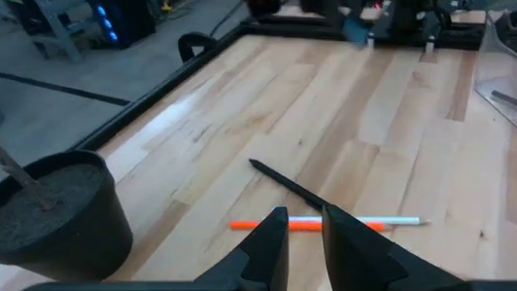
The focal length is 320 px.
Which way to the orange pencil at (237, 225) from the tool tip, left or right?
left
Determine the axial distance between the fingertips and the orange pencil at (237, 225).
8.1 in
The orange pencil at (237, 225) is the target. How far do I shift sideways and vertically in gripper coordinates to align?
left: 2.0 in / down: 5.0 in
